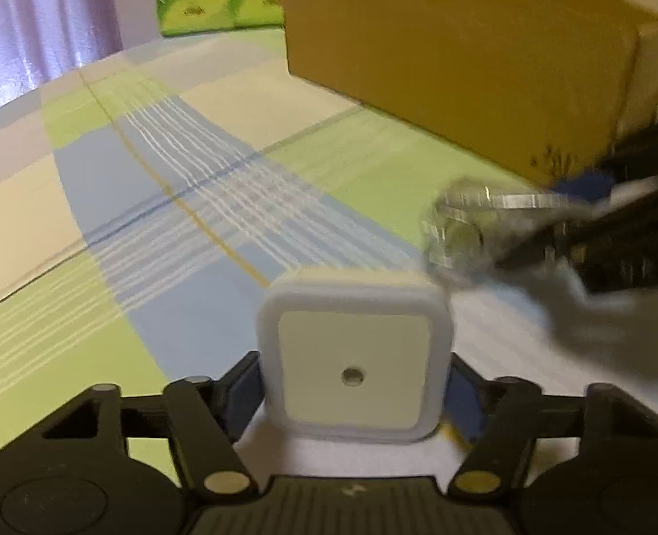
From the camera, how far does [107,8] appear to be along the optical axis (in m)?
1.086

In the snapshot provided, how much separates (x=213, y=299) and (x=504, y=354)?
147 millimetres

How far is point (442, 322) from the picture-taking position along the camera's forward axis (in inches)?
4.90

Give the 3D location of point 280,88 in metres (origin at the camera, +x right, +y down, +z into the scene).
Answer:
(-0.052, -0.182, 0.408)

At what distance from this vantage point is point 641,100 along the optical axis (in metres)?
0.226

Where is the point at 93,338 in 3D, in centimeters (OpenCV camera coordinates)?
(-12.5, 3.8, 20.0)

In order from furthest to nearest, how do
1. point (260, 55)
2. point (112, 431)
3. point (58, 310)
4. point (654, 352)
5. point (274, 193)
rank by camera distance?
point (260, 55)
point (274, 193)
point (58, 310)
point (654, 352)
point (112, 431)

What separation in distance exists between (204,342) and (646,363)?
22.3cm

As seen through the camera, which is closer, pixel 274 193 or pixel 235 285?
pixel 235 285

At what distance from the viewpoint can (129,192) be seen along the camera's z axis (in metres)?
0.290

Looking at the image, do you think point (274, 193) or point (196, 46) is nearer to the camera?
point (274, 193)

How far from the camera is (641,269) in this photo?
100 mm

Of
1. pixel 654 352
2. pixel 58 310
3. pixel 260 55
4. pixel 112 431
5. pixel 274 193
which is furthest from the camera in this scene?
pixel 260 55

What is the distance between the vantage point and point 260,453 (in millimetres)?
158

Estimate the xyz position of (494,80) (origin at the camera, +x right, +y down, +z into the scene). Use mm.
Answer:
(108, -124, 248)

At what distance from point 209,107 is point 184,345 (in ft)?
0.895

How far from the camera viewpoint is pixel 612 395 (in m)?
0.080

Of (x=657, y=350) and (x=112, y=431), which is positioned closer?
(x=112, y=431)

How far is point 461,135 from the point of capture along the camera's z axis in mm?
301

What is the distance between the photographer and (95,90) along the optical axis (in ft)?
1.488

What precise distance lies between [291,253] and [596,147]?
0.195m

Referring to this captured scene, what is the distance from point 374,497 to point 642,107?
32.2 cm

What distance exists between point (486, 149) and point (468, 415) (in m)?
0.231
